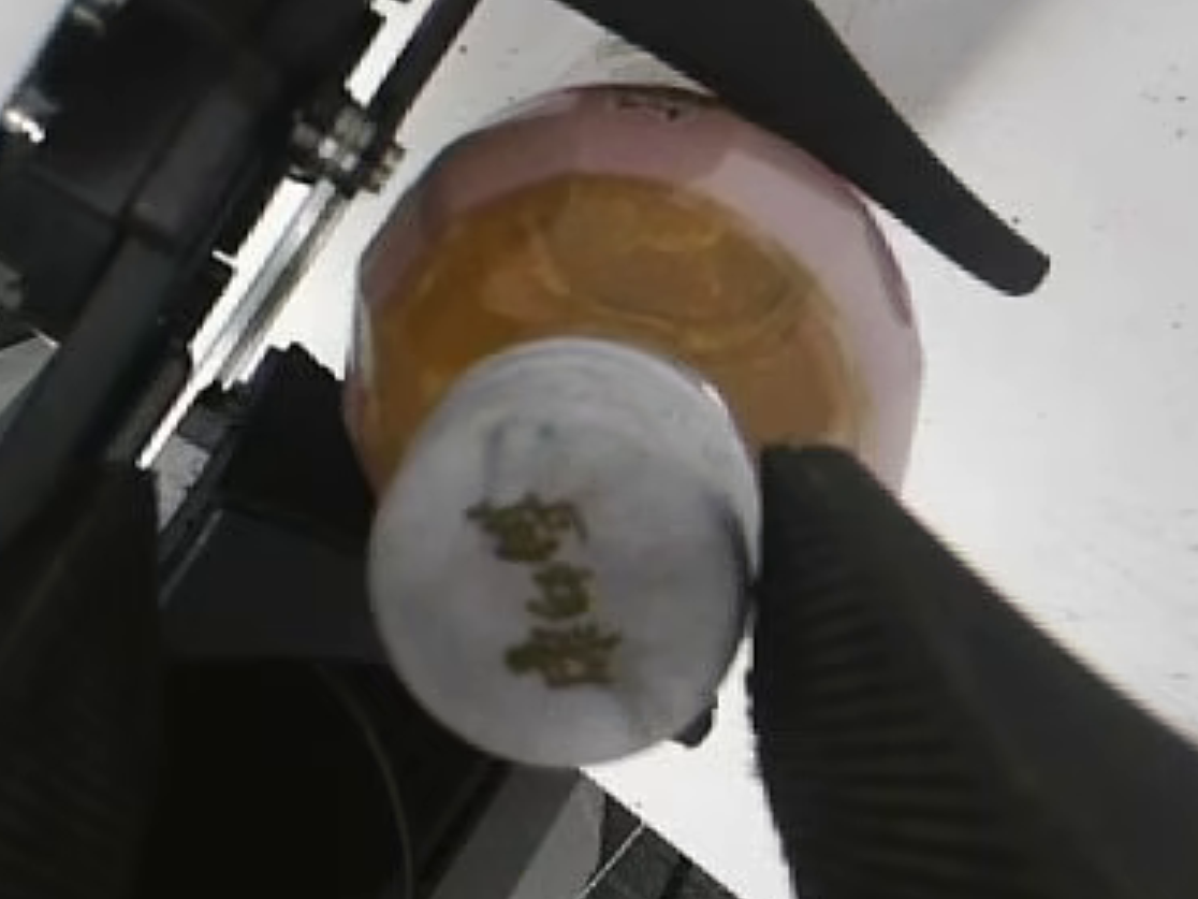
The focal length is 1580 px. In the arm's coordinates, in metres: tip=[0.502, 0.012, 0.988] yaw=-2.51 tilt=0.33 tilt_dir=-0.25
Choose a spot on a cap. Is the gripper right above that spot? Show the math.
Cap: pixel (565, 549)
Spot straight below the gripper: (461, 569)
Error right in the picture: about 0.008 m
Error up in the picture: about 0.003 m
Picture right, in the arm's axes = (cos(yaw), sin(yaw)) = (cos(-2.51), sin(-2.51)) = (-0.807, -0.590)
Picture up, in the arm's axes = (-sin(yaw), cos(yaw)) = (0.590, -0.807)
Move = error right * picture right + error up * picture up = 0.008 * (-0.807, -0.590) + 0.003 * (0.590, -0.807) = (-0.005, -0.007) m
New position = tip + move = (0.502, 0.012) + (-0.005, -0.007) = (0.497, 0.005) m
Distance to move = sqrt((-0.005)^2 + (-0.007)^2) = 0.009 m
Lined up (within 0.02 m)? 0.009 < 0.02, so yes
